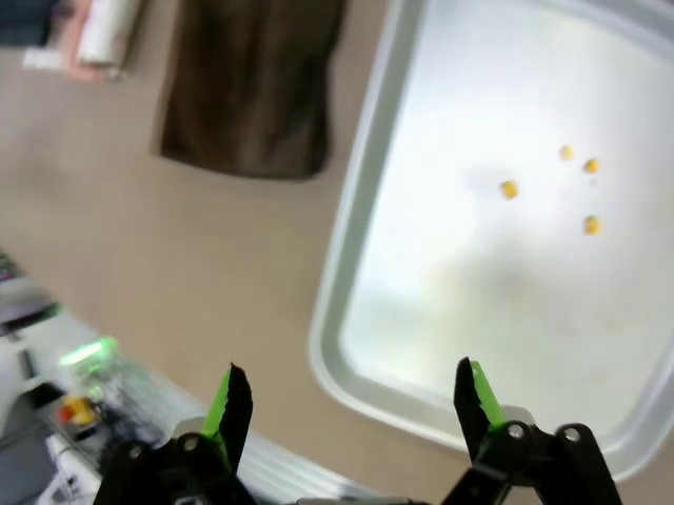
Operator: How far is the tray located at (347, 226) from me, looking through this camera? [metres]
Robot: That's 0.258 metres.
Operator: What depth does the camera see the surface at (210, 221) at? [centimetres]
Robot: Around 32.5 centimetres.
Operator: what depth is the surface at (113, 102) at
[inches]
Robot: The depth is 13.6 inches.
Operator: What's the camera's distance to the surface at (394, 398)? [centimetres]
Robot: About 28.4 centimetres from the camera.
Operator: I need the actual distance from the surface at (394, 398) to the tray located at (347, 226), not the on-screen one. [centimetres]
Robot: About 13.8 centimetres, straight-line.
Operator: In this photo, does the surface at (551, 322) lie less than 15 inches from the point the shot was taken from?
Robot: Yep
